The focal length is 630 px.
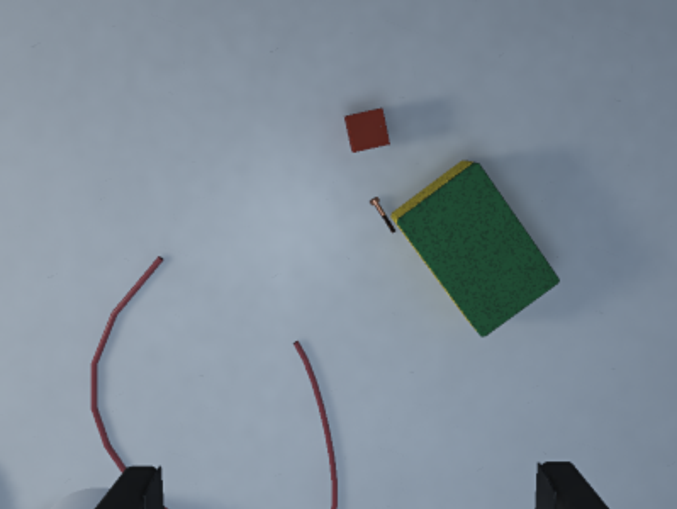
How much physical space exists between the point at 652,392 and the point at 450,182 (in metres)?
0.257

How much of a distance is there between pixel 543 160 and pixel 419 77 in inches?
4.48

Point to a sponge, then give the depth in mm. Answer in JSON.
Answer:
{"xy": [475, 246], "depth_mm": 443}

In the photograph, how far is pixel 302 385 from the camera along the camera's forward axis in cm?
49.7

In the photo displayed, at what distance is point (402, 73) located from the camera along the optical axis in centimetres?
45.3

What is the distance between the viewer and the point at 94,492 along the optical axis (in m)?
0.497

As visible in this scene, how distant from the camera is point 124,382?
1.601 ft

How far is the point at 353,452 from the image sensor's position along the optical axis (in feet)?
1.675

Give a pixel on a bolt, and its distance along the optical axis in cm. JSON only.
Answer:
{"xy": [380, 211], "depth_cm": 46.7}

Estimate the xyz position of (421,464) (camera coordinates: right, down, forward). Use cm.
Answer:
(6.8, 17.1, 51.6)

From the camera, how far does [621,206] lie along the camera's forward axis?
0.482 meters

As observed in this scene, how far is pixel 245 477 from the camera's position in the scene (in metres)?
0.509

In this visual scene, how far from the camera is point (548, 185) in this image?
47.6 cm

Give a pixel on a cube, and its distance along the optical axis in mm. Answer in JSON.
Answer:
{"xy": [367, 129], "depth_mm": 434}

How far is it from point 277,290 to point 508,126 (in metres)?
0.214

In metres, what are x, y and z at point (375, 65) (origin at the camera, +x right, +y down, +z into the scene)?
(0.027, -0.137, 0.451)
